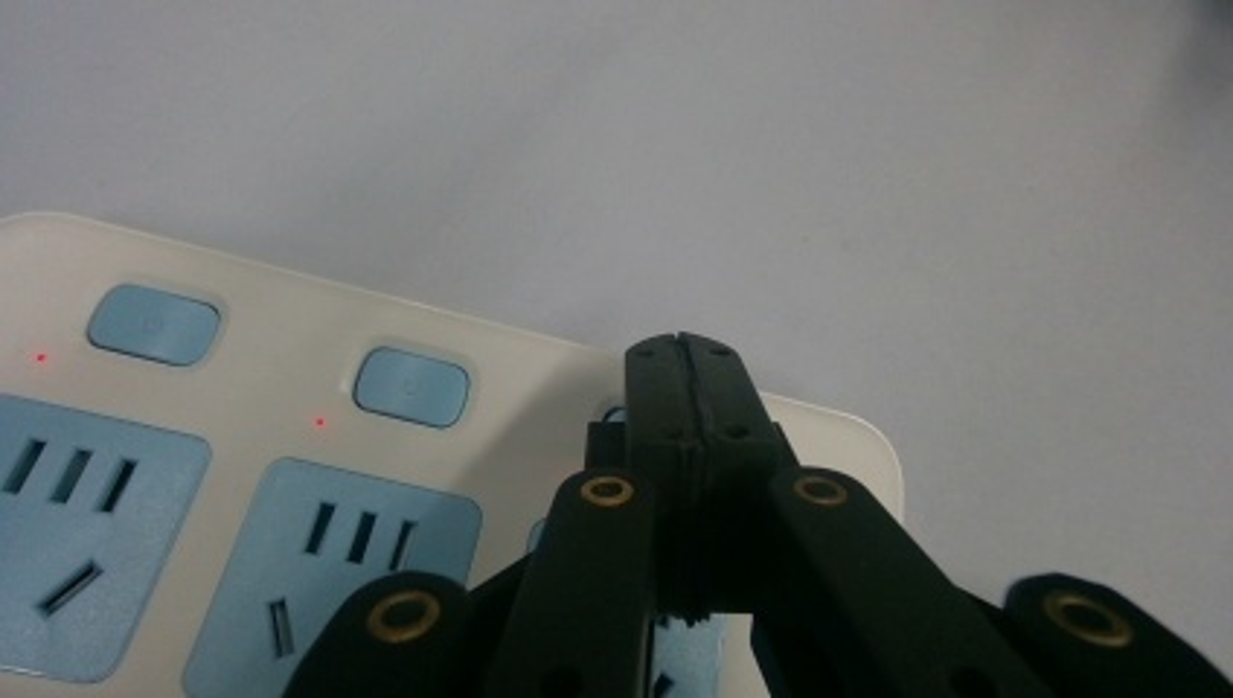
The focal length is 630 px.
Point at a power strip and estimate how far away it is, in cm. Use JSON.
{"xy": [283, 434], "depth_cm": 10.1}
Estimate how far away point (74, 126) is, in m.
0.140
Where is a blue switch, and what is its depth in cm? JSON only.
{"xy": [155, 327], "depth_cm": 10.2}
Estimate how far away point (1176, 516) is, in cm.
16.2
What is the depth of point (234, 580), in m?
0.092
